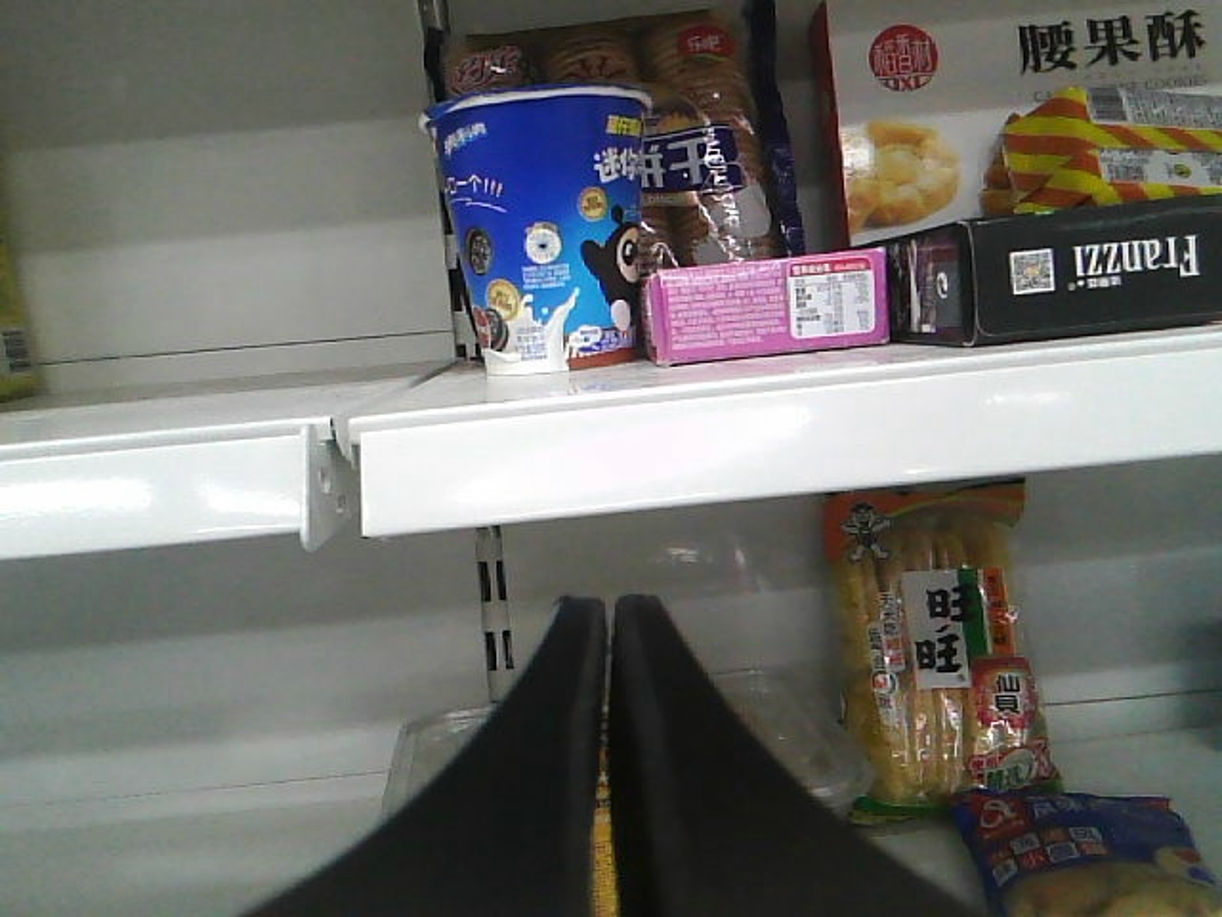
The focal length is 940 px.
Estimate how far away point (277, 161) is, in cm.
60.2
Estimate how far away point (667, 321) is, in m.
0.342
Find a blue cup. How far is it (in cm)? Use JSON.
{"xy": [535, 218], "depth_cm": 36.8}
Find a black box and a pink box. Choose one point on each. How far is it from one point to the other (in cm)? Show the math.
Black box: at (1077, 277), depth: about 28.7 cm
Pink box: at (764, 306), depth: about 34.2 cm
Difference across the image: about 8.5 cm
Depth difference = 34.2 - 28.7 = 5.5 cm
Total distance = sqrt(difference across the image^2 + depth difference^2) = sqrt(8.5^2 + 5.5^2) = 10.1 cm
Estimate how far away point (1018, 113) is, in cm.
53.5
